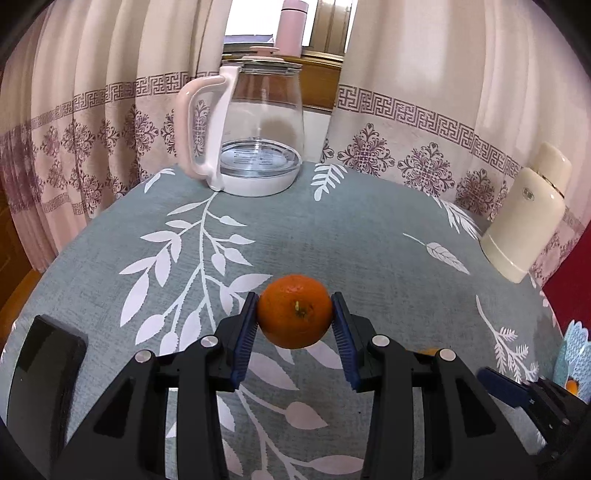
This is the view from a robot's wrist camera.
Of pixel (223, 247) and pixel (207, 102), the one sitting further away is pixel (207, 102).
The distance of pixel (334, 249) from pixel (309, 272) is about 4.7 centimetres.
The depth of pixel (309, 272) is 21.0 centimetres.
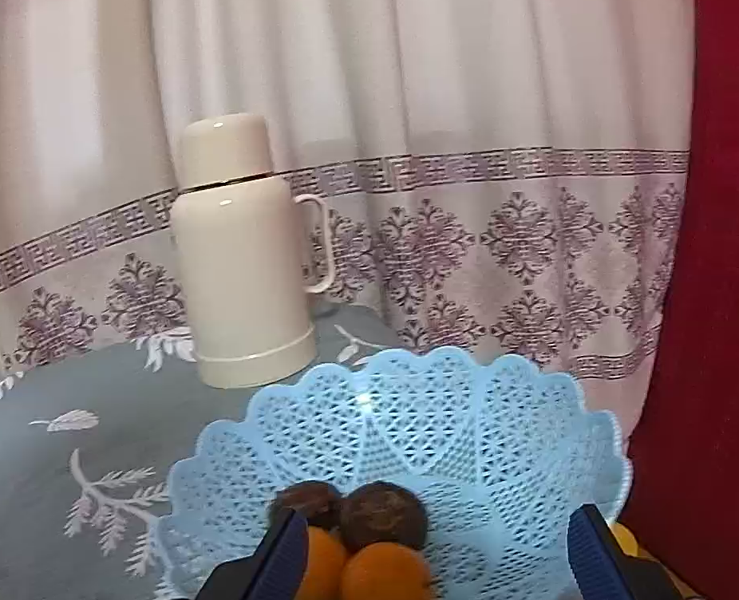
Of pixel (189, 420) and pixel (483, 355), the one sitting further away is pixel (483, 355).
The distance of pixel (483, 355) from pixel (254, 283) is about 51.3 centimetres.
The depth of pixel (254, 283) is 42.9 centimetres.
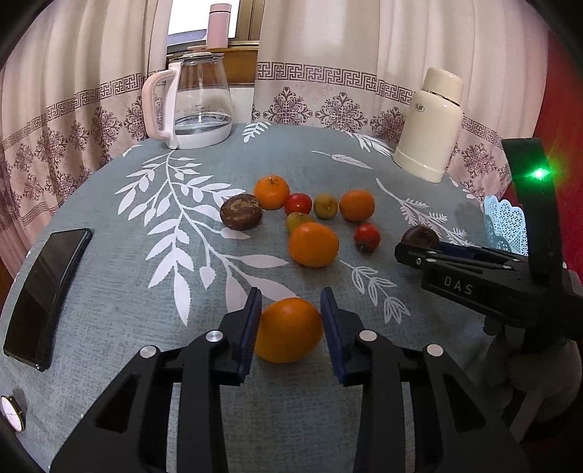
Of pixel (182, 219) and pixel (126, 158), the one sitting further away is pixel (126, 158).
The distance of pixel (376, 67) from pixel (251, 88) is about 34.9 centimetres.
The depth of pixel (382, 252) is 21.4 centimetres.
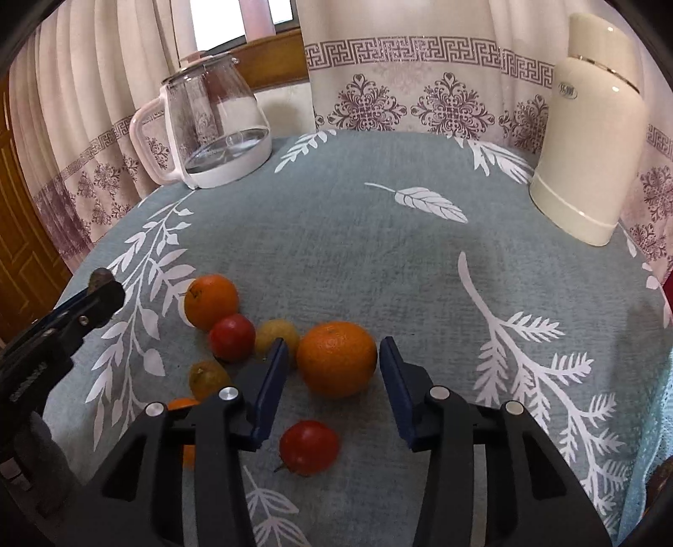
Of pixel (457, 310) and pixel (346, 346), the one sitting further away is pixel (457, 310).
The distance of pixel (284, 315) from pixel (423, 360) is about 9.1 centimetres.
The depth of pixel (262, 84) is 41.9 centimetres.
